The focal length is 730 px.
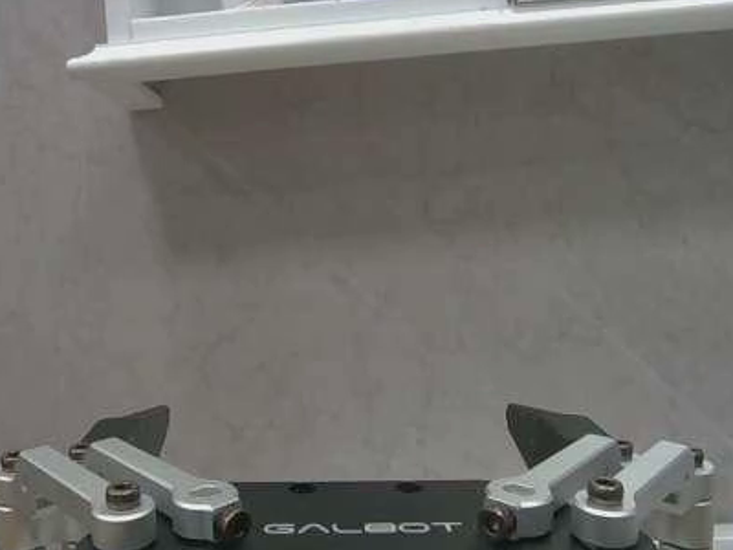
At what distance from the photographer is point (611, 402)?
22.88 inches

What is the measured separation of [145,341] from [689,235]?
43.7cm

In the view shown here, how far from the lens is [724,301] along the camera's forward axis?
1.896 ft

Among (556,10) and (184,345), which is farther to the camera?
(184,345)

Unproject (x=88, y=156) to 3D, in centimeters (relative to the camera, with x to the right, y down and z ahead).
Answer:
(-22.7, -9.7, 56.8)

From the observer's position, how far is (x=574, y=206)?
0.57 m

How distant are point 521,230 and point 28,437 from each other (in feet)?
1.43

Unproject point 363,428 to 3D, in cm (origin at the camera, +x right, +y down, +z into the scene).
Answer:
(-0.3, 12.2, 58.1)

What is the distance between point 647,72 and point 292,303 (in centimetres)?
32.8

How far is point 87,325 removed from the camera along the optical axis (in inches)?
22.68

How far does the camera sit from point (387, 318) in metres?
0.58

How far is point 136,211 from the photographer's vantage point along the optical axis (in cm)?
57.1

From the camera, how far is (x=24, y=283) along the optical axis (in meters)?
0.57

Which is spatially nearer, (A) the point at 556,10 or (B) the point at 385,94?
(A) the point at 556,10

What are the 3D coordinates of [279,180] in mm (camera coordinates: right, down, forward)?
(-70, -75, 569)

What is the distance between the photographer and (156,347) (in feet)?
1.89

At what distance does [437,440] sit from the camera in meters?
0.58

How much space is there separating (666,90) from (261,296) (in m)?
0.35

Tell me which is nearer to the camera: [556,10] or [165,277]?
[556,10]

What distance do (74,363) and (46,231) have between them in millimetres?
111

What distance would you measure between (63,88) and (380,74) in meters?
0.26
